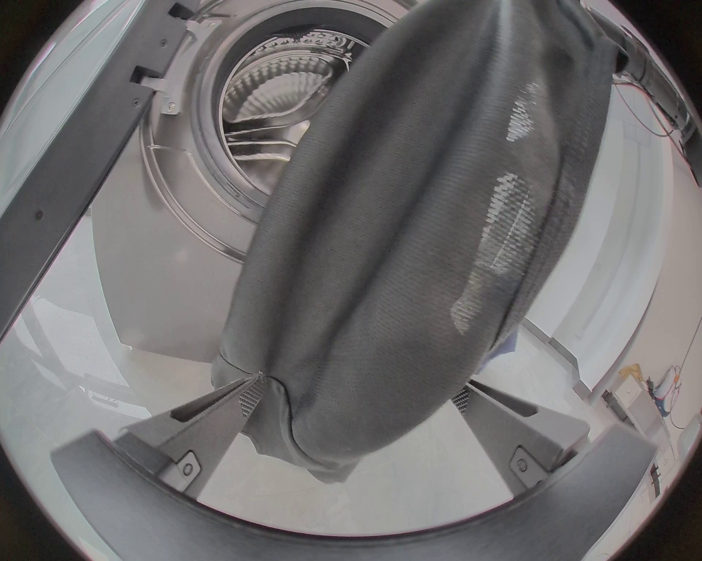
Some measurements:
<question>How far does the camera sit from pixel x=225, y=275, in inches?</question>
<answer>approx. 9.0 inches</answer>
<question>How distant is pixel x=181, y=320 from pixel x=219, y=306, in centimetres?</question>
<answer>approx. 7.6 centimetres</answer>
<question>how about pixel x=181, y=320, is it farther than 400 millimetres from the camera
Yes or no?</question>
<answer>no</answer>
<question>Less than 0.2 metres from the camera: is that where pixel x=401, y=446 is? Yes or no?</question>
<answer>no</answer>
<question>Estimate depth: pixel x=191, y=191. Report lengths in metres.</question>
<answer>approx. 0.170 metres</answer>
